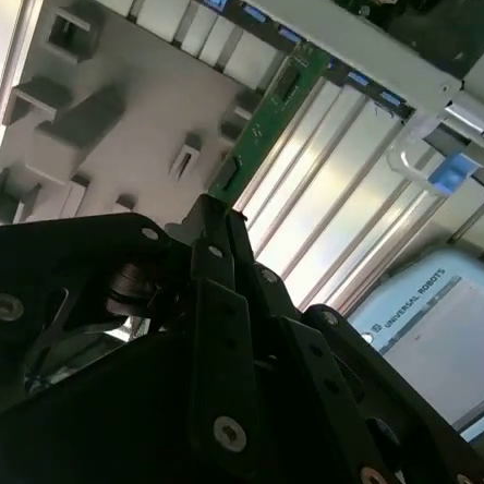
From one end to the other, the green strip @ (303, 70) is roughly 6.7 cm.
The green strip @ (303, 70) is at a depth of 16.1 cm.
